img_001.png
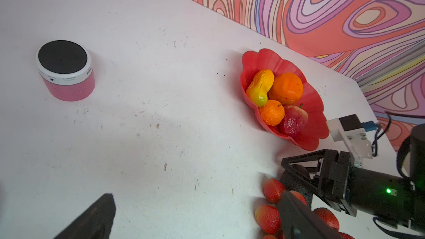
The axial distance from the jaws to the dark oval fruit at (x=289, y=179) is 6.1 in.
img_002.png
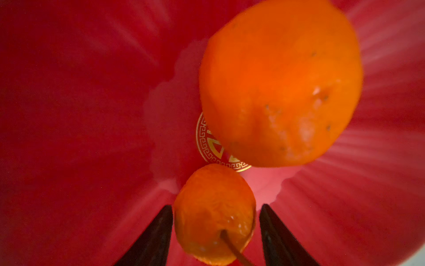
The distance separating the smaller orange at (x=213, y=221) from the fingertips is 0.6 in.
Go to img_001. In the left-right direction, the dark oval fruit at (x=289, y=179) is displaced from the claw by 6.9 in to the right.
